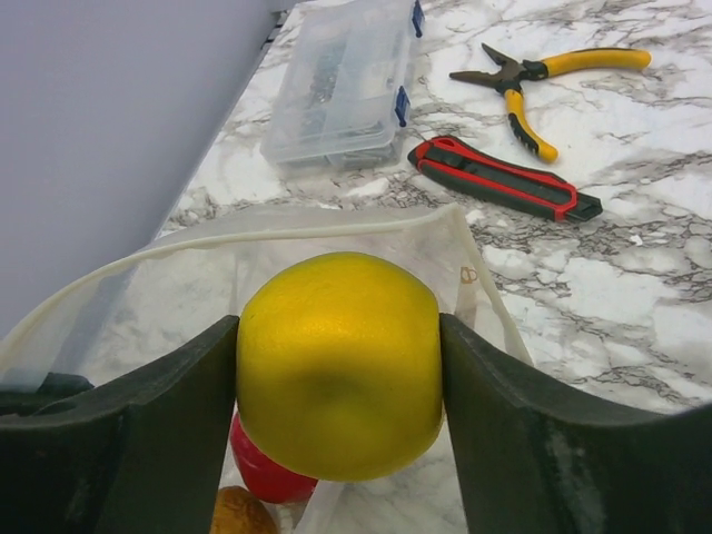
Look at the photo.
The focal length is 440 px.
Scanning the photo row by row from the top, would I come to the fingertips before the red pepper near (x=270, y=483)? Yes.
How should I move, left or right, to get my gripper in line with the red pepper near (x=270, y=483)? Left.
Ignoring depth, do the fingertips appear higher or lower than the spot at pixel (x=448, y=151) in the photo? Lower.
